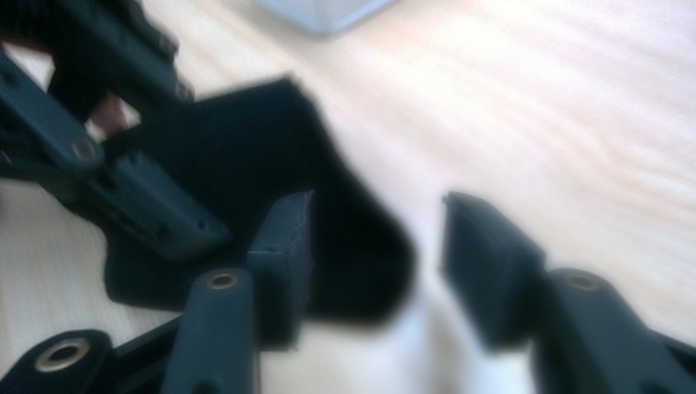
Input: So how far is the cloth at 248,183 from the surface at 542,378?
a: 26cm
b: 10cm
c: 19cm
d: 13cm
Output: b
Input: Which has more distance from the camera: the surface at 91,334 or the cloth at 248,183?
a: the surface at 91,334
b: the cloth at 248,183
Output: b
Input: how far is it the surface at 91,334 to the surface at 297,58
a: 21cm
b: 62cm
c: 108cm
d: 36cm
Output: a
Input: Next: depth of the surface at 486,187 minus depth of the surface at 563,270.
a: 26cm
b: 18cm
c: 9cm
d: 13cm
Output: c
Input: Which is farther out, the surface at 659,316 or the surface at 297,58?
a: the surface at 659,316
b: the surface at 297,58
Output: b
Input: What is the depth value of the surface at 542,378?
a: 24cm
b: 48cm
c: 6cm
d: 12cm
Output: c
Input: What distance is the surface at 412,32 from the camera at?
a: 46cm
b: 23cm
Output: b
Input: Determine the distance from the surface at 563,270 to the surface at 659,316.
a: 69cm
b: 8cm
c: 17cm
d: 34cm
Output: b
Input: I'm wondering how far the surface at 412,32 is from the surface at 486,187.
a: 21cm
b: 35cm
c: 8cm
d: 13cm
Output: d
